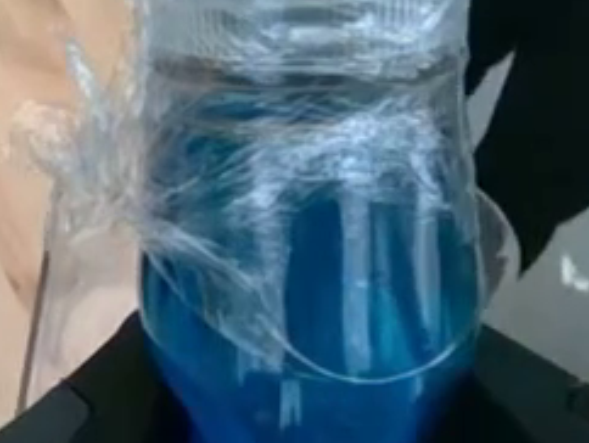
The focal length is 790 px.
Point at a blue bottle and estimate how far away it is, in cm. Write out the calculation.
Location: (300, 254)
Endpoints: (120, 182), (473, 182)
Span in the image = 473 − 120 = 353 px
Actual span ≈ 3.3 cm
Depth = focal length × actual span / span in the image = 790 × 3.3 / 353 = 7.4 cm
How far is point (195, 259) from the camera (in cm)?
7.2
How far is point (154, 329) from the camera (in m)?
0.076
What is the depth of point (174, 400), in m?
0.078
